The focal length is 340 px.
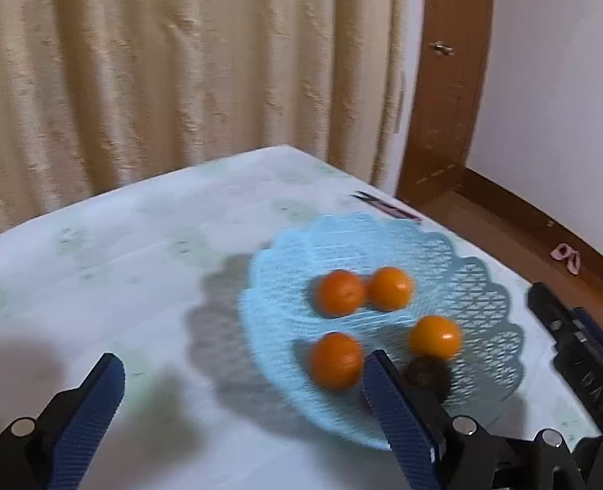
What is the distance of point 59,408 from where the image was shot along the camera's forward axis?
0.209 feet

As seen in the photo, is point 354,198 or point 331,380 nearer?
point 331,380

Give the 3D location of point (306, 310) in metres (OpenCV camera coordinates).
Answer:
(0.005, 0.053, 0.277)

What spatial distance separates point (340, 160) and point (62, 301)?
2.744ft

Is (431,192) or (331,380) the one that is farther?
(431,192)

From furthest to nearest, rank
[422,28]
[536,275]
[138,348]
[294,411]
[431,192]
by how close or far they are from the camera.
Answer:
[431,192] > [536,275] > [422,28] > [138,348] > [294,411]

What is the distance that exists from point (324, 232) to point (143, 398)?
20.0cm

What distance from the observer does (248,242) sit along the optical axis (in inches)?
13.97

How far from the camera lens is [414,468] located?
69 mm

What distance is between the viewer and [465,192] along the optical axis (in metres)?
2.319

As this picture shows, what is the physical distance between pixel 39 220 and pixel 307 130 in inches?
26.83

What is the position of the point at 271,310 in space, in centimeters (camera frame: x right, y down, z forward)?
(-2.1, 4.7, 24.5)

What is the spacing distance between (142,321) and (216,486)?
15.0 centimetres

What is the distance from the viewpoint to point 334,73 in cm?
83.9

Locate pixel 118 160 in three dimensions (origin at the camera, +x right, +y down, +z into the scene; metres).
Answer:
(-0.307, -0.150, 0.516)

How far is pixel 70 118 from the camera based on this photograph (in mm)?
501

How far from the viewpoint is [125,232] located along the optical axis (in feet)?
1.138

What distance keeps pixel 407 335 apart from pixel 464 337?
51 millimetres

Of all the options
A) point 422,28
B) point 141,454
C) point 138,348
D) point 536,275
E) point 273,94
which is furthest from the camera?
point 536,275

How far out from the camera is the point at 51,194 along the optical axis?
0.447m

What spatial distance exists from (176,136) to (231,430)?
56.7cm

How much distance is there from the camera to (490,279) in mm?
265

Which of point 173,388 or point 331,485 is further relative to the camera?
point 173,388
